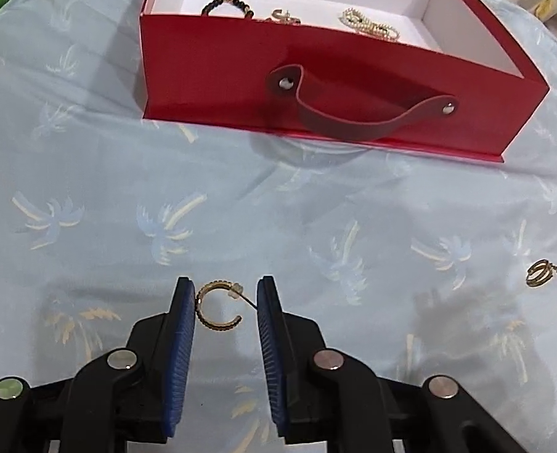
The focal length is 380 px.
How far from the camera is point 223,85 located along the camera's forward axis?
237 millimetres

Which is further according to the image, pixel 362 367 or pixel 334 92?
pixel 334 92

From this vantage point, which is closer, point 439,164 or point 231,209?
point 231,209

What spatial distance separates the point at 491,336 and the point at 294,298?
13.9cm

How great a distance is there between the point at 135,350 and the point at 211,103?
0.202 metres

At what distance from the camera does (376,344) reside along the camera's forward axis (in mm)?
203

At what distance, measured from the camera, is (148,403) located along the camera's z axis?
0.072 m

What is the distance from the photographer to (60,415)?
2.54 inches

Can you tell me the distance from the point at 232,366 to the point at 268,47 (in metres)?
0.183

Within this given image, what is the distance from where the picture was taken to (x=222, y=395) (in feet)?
0.570

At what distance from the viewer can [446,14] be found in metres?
0.380

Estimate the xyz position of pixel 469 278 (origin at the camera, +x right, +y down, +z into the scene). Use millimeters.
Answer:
(133, 38, 238)

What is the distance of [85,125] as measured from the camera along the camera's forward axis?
24.6cm

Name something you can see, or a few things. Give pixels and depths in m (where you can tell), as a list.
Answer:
- gold C-shaped hoop earring [217, 305]
- dark strap handle [353, 129]: 0.231 m

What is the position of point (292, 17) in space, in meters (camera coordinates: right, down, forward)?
(0.021, -0.227, 0.372)

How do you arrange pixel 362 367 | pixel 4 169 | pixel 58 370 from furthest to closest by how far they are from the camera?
1. pixel 4 169
2. pixel 58 370
3. pixel 362 367

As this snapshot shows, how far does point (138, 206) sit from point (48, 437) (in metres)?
0.173

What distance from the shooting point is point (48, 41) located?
291 mm
